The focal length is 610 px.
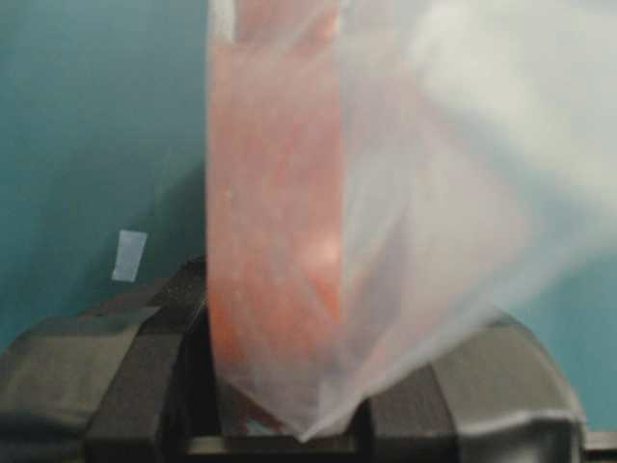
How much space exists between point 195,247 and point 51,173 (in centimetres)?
5.7

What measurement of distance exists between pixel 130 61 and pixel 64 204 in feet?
0.211

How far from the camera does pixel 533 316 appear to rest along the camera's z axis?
0.204 metres

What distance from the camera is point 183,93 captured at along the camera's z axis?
23.1cm

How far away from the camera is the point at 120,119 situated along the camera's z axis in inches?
8.77

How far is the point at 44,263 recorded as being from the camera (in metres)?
0.196

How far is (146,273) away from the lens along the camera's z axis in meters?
0.198

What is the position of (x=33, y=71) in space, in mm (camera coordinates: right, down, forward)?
(-98, -58, 227)

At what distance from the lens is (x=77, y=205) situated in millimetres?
206

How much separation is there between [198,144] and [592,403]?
15.7cm

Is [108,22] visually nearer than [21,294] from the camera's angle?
No

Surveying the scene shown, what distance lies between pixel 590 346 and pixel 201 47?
0.178 meters

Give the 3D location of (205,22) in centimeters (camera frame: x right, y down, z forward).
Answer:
(-3.7, -8.2, 24.7)

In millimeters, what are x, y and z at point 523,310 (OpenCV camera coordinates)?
(76, 28, 205)

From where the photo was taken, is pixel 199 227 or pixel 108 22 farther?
pixel 108 22

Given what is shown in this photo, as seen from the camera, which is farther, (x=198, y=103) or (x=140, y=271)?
(x=198, y=103)

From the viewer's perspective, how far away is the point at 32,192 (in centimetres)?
20.7

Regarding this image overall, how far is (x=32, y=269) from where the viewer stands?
19.5cm

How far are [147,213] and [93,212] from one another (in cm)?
1.7

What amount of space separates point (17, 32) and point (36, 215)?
0.263 ft

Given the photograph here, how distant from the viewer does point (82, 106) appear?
22.3 cm
